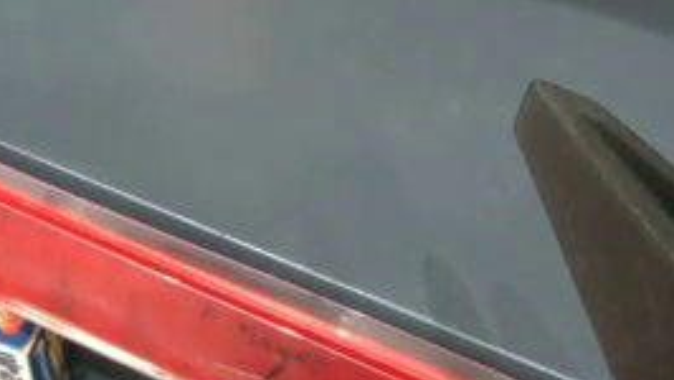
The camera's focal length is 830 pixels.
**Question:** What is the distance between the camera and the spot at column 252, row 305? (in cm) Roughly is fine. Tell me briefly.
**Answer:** Around 21 cm.

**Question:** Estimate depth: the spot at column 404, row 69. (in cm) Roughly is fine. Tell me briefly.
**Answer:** Close to 26 cm.

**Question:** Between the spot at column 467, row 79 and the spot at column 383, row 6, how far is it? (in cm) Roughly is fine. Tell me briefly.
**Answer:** roughly 4 cm

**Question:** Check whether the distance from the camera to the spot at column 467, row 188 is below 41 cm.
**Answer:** Yes

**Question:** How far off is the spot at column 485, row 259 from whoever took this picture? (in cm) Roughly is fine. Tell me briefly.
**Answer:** Its depth is about 23 cm.

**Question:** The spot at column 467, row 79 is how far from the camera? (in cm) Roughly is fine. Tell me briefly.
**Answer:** 26 cm or so.

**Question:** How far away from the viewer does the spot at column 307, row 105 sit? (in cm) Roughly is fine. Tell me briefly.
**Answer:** Maybe 25 cm.

